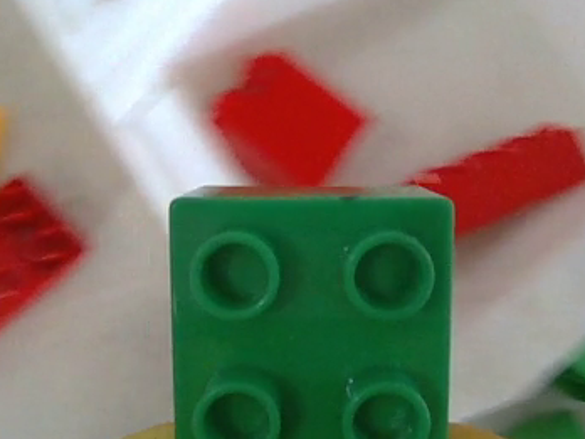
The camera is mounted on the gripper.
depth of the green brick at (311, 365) approximately 0.069 m
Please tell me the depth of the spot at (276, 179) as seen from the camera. approximately 0.205 m
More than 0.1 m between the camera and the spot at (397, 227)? no
